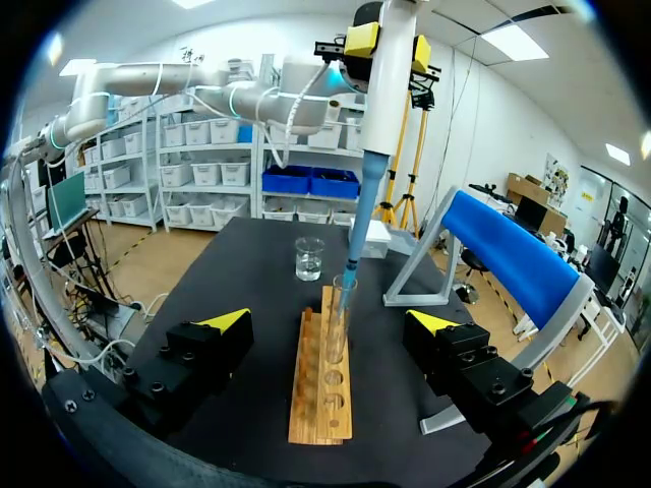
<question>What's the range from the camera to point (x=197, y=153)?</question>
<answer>79.9 inches</answer>
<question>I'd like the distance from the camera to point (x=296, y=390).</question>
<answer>9.4 inches</answer>
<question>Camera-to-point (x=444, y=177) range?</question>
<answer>91.9 inches</answer>
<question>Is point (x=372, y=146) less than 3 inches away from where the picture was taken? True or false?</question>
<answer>false</answer>
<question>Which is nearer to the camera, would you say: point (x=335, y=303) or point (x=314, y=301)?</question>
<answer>point (x=335, y=303)</answer>
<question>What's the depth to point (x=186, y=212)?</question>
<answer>73.9 inches</answer>
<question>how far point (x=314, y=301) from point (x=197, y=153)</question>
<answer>97.6 inches</answer>
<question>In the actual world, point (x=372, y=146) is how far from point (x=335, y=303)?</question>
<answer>5.2 inches</answer>
